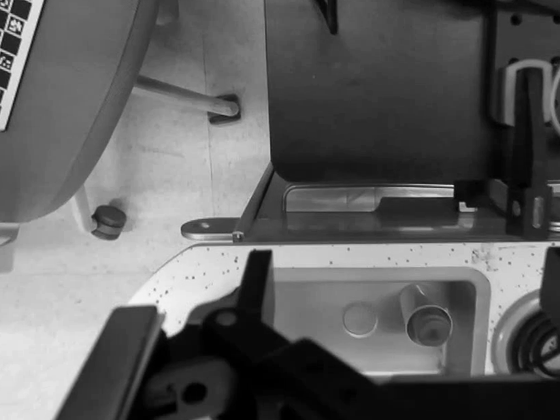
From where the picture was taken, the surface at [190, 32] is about 1032 millimeters away.
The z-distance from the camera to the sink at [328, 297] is 570 millimeters.
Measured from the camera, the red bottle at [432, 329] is 464 millimeters away.
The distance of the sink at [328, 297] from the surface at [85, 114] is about 350 millimeters.
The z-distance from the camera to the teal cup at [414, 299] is 537 millimeters.
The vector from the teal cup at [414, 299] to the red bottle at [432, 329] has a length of 75 millimeters.
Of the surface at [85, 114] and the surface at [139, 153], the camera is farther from the surface at [139, 153].
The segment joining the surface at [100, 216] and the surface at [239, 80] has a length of 414 millimeters.
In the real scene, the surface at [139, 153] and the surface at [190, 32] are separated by 278 millimeters, point to point.
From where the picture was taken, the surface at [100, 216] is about 1106 millimeters away.
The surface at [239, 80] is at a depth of 1046 millimeters.
